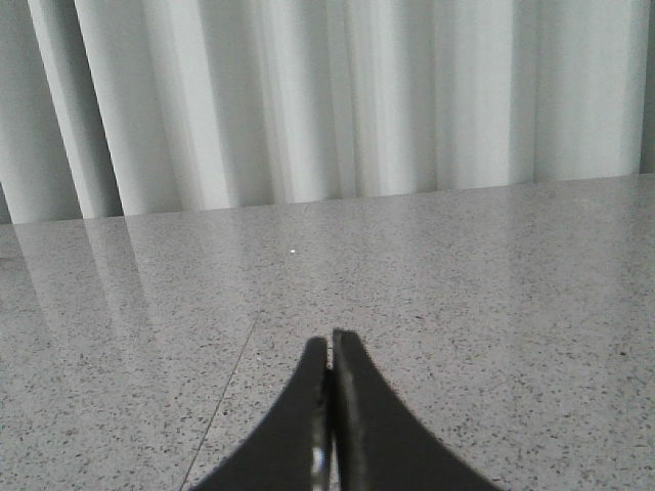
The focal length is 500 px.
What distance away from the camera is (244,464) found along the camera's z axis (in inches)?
2.64

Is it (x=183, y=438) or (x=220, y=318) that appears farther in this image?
(x=220, y=318)

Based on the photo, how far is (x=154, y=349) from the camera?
36.3 cm

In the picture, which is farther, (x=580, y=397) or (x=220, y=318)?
(x=220, y=318)

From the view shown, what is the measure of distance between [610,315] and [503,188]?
14.15 inches

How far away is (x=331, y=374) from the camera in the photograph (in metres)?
0.09

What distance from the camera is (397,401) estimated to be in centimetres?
8.4

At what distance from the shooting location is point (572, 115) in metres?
0.67

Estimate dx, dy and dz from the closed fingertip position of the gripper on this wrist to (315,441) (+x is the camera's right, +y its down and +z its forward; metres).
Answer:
(-0.004, -0.002, -0.043)

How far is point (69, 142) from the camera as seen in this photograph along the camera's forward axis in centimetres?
70.9

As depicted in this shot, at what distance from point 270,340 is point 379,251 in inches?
7.23

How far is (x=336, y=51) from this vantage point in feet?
2.15

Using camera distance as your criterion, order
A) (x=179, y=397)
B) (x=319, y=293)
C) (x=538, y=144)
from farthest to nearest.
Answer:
(x=538, y=144) → (x=319, y=293) → (x=179, y=397)

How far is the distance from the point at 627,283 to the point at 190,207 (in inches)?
22.28

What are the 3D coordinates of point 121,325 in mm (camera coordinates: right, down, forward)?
(-162, 74, 404)

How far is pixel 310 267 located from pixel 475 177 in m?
0.33

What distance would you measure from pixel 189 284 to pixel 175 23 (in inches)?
14.24

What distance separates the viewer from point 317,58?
65.0 centimetres

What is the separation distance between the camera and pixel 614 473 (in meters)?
0.22

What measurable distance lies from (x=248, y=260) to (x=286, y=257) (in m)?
0.04

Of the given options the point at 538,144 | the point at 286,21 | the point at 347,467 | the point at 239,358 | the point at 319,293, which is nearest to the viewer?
the point at 347,467

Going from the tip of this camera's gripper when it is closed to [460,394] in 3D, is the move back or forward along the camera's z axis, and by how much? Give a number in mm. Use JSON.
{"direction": "forward", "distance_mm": 165}

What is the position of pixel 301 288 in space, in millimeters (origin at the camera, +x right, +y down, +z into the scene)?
(-20, 48, 436)

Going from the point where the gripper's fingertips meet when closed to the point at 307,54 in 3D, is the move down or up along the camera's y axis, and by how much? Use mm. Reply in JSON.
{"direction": "up", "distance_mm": 260}

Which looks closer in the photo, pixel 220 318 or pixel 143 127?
pixel 220 318

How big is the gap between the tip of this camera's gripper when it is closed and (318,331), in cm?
24.9

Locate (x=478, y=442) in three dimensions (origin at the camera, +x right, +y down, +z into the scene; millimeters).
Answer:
(75, 101, 246)
